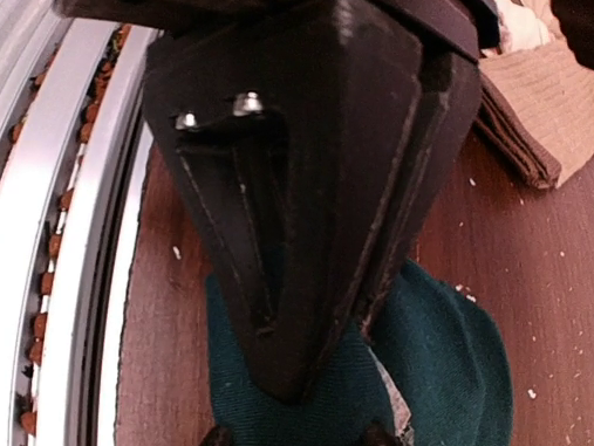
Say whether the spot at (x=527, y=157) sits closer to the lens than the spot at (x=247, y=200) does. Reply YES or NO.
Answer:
NO
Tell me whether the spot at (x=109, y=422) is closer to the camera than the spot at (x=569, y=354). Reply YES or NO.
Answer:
YES
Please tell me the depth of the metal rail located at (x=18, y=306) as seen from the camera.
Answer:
0.100 metres
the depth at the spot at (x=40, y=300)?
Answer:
0.109 metres
